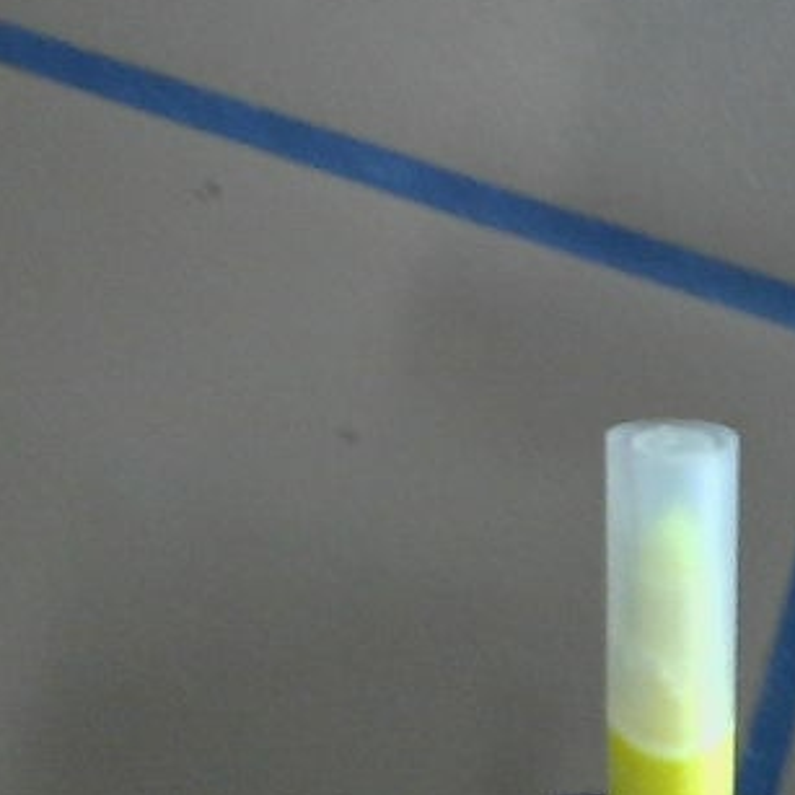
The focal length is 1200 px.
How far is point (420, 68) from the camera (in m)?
0.310
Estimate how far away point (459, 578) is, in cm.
28.9
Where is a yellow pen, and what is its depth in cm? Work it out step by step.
Pixel: (671, 470)
Endpoints: (607, 635), (734, 635)
Apparent size = 734 − 607 = 127 px
Real size ≈ 1.6 cm
Distance from the camera = focal length × real size ÷ apparent size = 1200 × 1.6 ÷ 127 = 15.1 cm
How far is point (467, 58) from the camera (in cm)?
31.1
